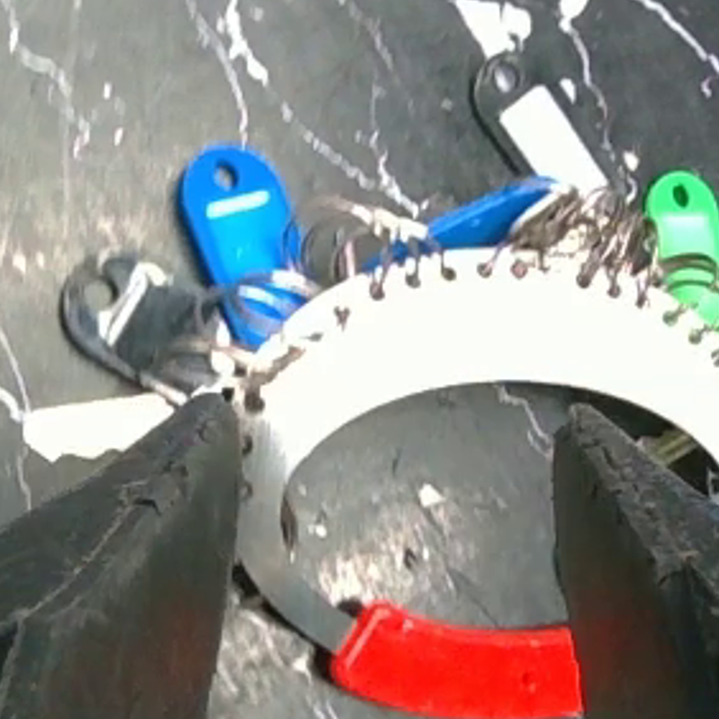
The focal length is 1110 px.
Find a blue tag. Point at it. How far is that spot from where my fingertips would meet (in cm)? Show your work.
Where the fingertips would meet: at (390, 425), depth ≈ 14.9 cm
Blue tag: at (235, 207), depth ≈ 21.1 cm
Ahead = object depth - fingertip depth = 21.1 - 14.9 = 6.2 cm
Right of the fingertips ≈ -3.1 cm
Down from the fingertips ≈ -3.4 cm
Straight-line distance = √(ahead² + right² + down²) = √(6.2² + (-3.1)² + (-3.4)²) = 7.7 cm
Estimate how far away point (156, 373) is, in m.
0.20
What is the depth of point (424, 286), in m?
0.21
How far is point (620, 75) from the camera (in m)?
0.27
